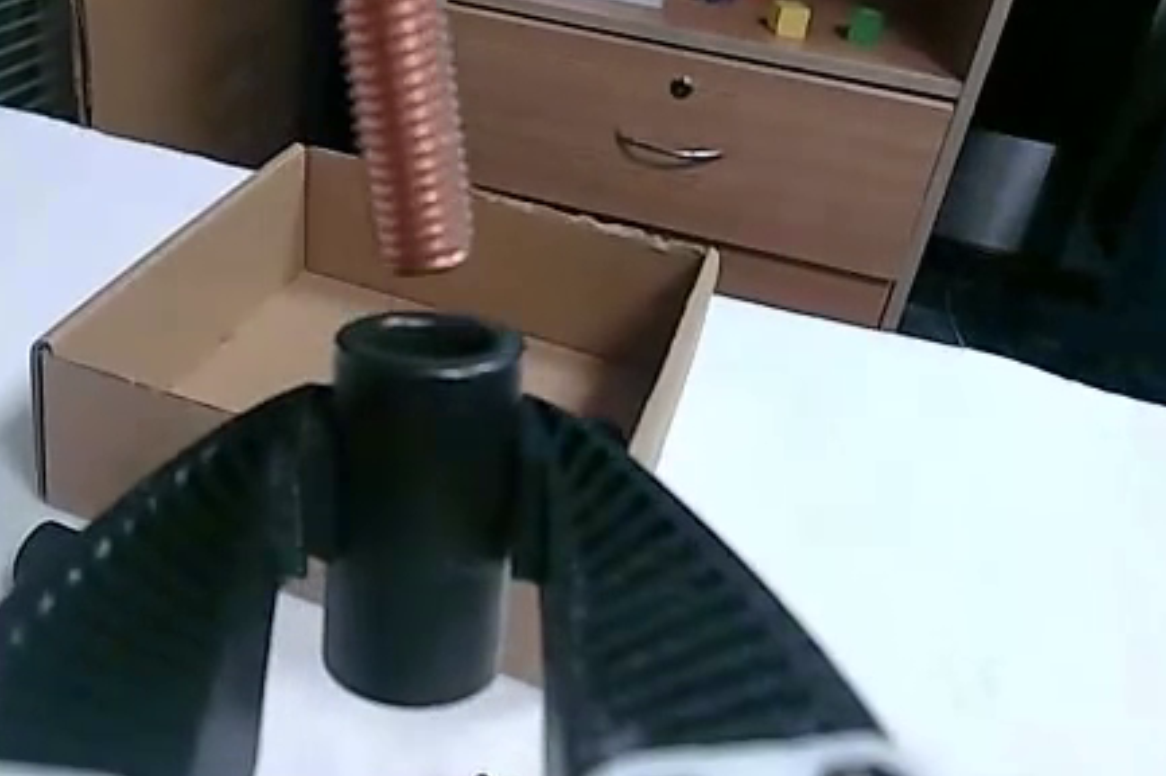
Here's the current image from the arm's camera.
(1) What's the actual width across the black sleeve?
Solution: 0.019 m.
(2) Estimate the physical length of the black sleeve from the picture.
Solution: 0.043 m.
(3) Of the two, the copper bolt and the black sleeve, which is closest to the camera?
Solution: The copper bolt.
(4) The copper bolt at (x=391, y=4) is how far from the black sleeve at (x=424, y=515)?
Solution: 0.054 m.
